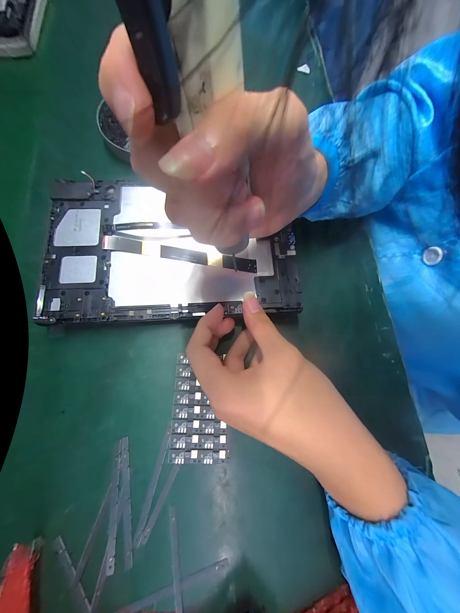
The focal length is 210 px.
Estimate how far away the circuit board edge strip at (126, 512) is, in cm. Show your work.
Opposite edges: (124, 437), (128, 570)
True span ≈ 11.2 cm
Span in pixels = √((128 − 124)² + (570 − 437)²) = 133 px
Distance = focal length × true span / span in pixels = 210 × 11.2 / 133 = 17.7 cm
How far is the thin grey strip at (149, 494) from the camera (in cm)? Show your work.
Opposite edges: (170, 424), (135, 548)
True span ≈ 11.2 cm
Span in pixels = √((170 − 135)² + (548 − 424)²) = 129 px
Distance = focal length × true span / span in pixels = 210 × 11.2 / 129 = 18.2 cm
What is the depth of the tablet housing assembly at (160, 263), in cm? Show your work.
Opposite edges: (45, 253), (296, 248)
True span ≈ 25.0 cm
Span in pixels = √((296 − 45)² + (253 − 248)²) = 251 px
Distance = focal length × true span / span in pixels = 210 × 25.0 / 251 = 20.9 cm
